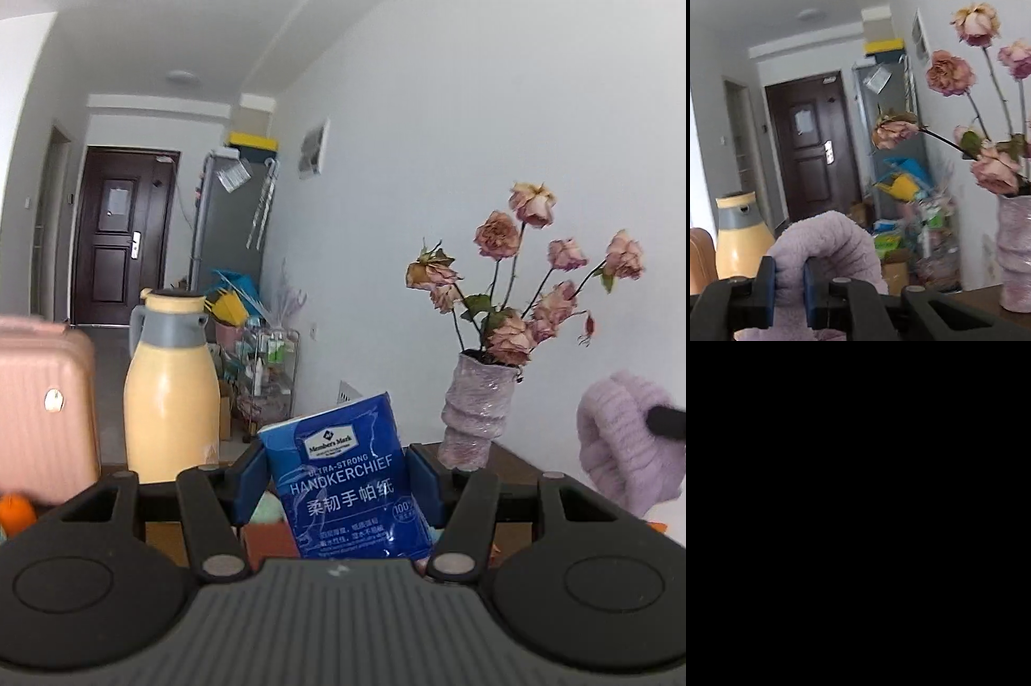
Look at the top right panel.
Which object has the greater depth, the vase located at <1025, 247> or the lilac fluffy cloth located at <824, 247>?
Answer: the vase
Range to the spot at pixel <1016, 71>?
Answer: 1.4 feet
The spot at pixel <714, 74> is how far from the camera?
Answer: 10.7 feet
